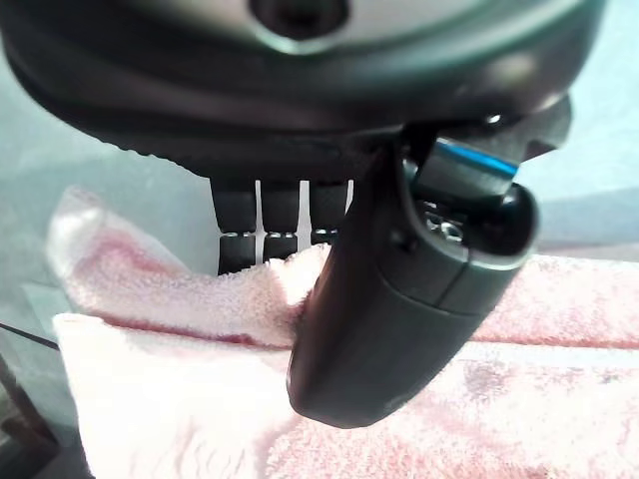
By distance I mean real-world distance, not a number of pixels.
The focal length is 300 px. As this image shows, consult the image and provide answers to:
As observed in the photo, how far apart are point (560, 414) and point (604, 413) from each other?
0.017 metres

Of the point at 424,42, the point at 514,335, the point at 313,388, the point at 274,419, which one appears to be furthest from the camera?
the point at 274,419

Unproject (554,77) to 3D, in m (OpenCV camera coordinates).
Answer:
(0.035, -0.026, 0.045)

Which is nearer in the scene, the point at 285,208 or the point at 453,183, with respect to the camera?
the point at 453,183

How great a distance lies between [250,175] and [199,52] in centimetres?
3.3

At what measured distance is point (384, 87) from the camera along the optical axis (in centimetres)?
4.5

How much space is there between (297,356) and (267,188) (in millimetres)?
79

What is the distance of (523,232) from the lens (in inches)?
1.90

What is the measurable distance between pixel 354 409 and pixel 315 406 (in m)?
0.013

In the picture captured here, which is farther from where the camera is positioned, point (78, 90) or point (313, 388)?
point (313, 388)

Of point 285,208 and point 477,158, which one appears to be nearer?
point 477,158

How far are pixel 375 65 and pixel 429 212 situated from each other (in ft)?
0.079

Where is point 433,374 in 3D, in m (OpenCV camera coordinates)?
(0.024, 0.027, 0.064)

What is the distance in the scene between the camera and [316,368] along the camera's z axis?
7.9 centimetres

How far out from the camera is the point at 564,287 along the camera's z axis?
12.5 cm

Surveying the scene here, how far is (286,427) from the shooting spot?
0.152 m

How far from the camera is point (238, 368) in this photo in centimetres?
14.9

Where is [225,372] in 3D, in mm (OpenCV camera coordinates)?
(-48, 63, 153)

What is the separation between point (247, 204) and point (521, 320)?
0.426 feet

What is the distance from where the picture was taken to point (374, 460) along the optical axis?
5.48 inches

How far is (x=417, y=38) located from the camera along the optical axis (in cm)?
4.0

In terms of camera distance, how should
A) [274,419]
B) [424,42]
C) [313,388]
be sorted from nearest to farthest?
[424,42] → [313,388] → [274,419]

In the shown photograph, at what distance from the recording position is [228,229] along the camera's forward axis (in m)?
0.156
